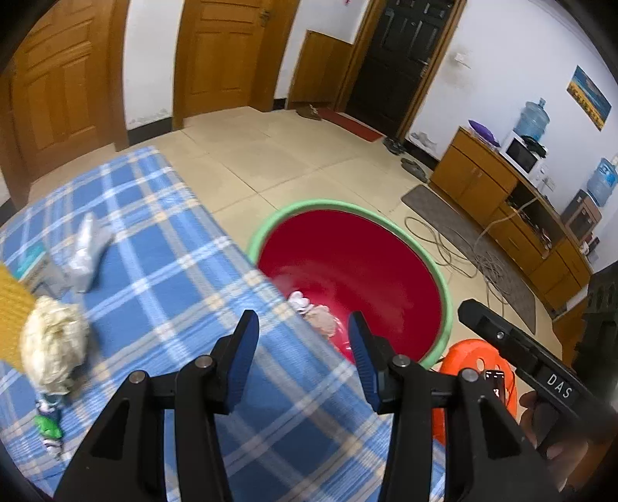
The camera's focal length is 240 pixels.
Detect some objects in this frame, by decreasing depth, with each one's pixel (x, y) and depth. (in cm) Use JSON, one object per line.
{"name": "red doormat", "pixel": [367, 134], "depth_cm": 215.1}
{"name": "gray floor mat", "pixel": [456, 228], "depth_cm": 141.3}
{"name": "crumpled white tissue", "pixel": [301, 304], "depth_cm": 44.7}
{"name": "red plastic basin", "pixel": [346, 259], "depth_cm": 38.3}
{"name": "orange plastic stool", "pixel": [479, 355], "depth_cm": 33.6}

